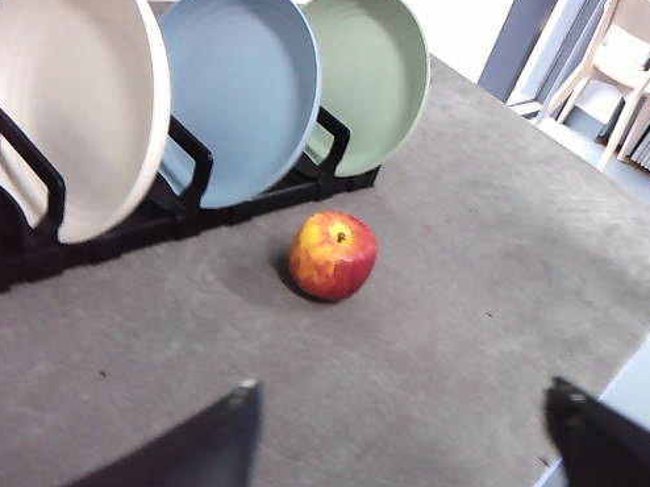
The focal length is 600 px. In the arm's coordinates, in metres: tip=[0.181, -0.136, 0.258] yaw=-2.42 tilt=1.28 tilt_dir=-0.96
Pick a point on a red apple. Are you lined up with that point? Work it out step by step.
Red apple: pixel (333, 257)
Where the gripper would land, going straight down: below the image
Error right in the image ≈ 0.006 m
Error up in the image ≈ 0.309 m
Image right, in the arm's axes = (cos(yaw), sin(yaw)) = (cos(-2.42), sin(-2.42)) = (-0.751, -0.661)
Image up, in the arm's axes = (-sin(yaw), cos(yaw)) = (0.661, -0.751)
Move = error right × image right + error up × image up = 0.006 × (-0.751, -0.661) + 0.309 × (0.661, -0.751) = (0.200, -0.236) m
Target = tip + move = (0.181, -0.136) + (0.200, -0.236) = (0.381, -0.372) m
Length of the move = √(0.200² + (-0.236)²) = 0.309 m
Lined up (within 0.02 m)? 0.309 ≥ 0.02, so no
